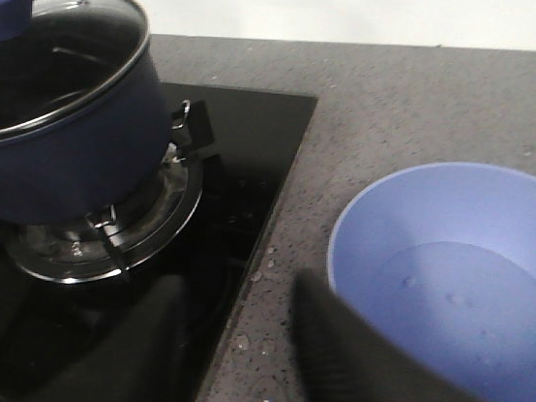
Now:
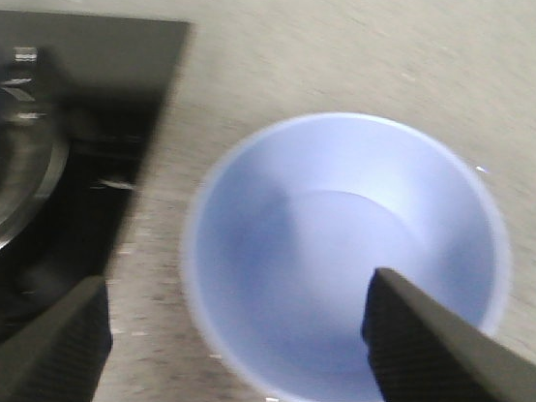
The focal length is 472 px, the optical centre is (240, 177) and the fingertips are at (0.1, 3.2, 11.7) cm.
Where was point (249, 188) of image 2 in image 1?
[372, 233]
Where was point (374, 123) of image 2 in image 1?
[491, 171]
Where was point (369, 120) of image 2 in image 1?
[485, 168]
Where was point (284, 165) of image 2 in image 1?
[405, 212]
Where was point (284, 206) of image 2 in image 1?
[408, 254]
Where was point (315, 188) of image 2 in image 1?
[439, 238]
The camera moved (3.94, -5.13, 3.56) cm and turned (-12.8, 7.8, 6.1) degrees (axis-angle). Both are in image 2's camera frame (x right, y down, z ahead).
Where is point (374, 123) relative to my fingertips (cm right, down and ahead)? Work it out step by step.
Match in image 1: (491, 171)
Lens distortion: small
Without the rotation = (491, 171) rotated by (12.8, -7.8, -6.1) degrees = (413, 44)
Disparity in y = 44 - 123 = -79 px
Pixels from centre = 44 - 177 = -133 px
Depth = (focal length * move down - pixels from centre * move ahead) / disparity = (472 * (-5.13) - (-133) * 3.56) / (-79) = (-2421.36 - (-473.48)) / (-79) = -1947.88 / (-79) = 24.7 cm
Right of the camera = (x - centre x) * depth / focal length = (374 - 240) * 24.7 / 472 = 7.0 cm
Down from the camera = (y - centre y) * depth / focal length = (123 - 177) * 24.7 / 472 = -2.8 cm
Offset = (right, down, depth) - fingertips = (7.0, -2.8, 24.7) - (0.1, 3.2, 11.7) = (6.9, -6.0, 13.0) cm
Between the fingers? no
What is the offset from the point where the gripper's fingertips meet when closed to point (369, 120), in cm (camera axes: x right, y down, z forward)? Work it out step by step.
Match in image 1: (485, 168)
Lens distortion: small
Without the rotation = (485, 168) rotated by (12.8, -7.8, -6.1) degrees = (407, 42)
Disparity in y = 42 - 120 = -78 px
Pixels from centre = 42 - 177 = -135 px
Depth = (focal length * move down - pixels from centre * move ahead) / disparity = (472 * (-5.13) - (-135) * 3.56) / (-78) = (-2421.36 - (-480.6)) / (-78) = -1940.76 / (-78) = 24.9 cm
Right of the camera = (x - centre x) * depth / focal length = (369 - 240) * 24.9 / 472 = 6.8 cm
Down from the camera = (y - centre y) * depth / focal length = (120 - 177) * 24.9 / 472 = -3.0 cm
Offset = (right, down, depth) - fingertips = (6.8, -3.0, 24.9) - (0.1, 3.2, 11.7) = (6.7, -6.2, 13.2) cm
Between the fingers? no
